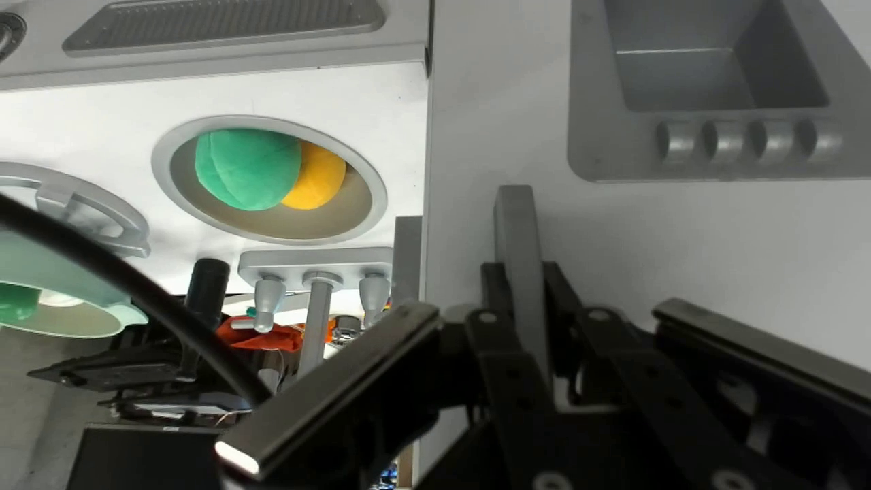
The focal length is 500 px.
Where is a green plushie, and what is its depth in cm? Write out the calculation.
Pixel: (249, 158)
Opposite edges: (242, 209), (251, 129)
Apparent size = √((251 - 242)² + (209 - 129)²) = 81 px
Real size ≈ 5.3 cm
Depth = focal length · real size / apparent size = 500 · 5.3 / 81 = 32.7 cm
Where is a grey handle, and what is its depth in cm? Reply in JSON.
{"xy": [62, 189], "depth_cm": 34.6}
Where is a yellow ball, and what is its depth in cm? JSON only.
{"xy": [322, 169], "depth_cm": 36.2}
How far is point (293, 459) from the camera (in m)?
0.08
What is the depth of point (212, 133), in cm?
30.5
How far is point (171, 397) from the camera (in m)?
1.94
